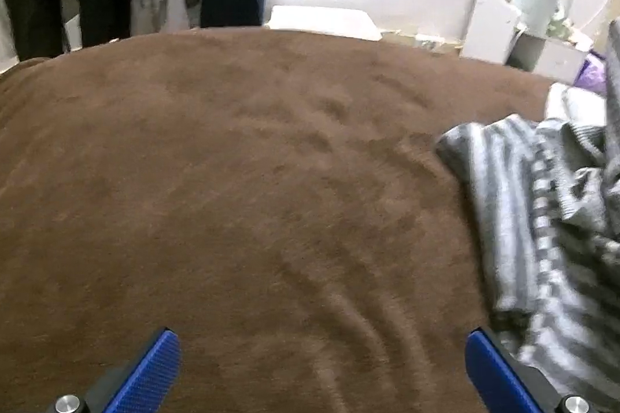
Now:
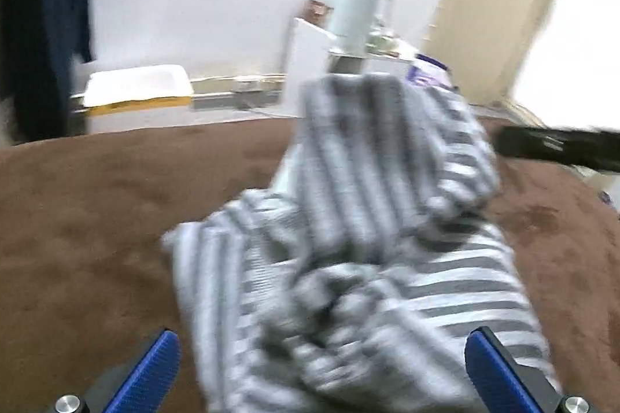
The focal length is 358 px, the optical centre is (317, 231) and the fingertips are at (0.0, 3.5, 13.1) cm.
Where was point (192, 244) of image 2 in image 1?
[483, 143]
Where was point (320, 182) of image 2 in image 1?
out of view
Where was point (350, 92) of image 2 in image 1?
out of view
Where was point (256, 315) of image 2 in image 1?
[560, 216]
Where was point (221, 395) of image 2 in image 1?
[519, 290]
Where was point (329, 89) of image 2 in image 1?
out of view
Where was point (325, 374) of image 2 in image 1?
out of view
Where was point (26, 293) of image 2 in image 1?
[277, 154]
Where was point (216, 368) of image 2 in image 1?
[516, 262]
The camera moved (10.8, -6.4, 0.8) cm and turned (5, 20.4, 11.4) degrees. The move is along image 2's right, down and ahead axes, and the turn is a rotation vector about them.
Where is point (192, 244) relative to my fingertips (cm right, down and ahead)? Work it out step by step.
Match in image 1: (483, 143)
Lens distortion: too large to triangulate
Depth ≈ 25.1 cm
Right of the camera ≈ -9.2 cm
Down from the camera ≈ 0.9 cm
From the fingertips = (right, down, depth) - fingertips = (-9.2, 0.9, 25.1) - (0.0, 3.5, 13.1) = (-9.2, -2.6, 12.0) cm
Between the fingers? no
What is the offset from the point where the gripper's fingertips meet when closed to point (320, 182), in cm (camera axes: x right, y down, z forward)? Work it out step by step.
Match in image 1: out of view, so can't triangulate
Depth ≈ 20.7 cm
Right of the camera = (x - centre x) * depth / focal length = (320 - 317) * 20.7 / 358 = 0.2 cm
Down from the camera = (y - centre y) * depth / focal length = (182 - 231) * 20.7 / 358 = -2.8 cm
From the fingertips = (right, down, depth) - fingertips = (0.2, -2.8, 20.7) - (0.0, 3.5, 13.1) = (0.2, -6.3, 7.6) cm
Between the fingers? no
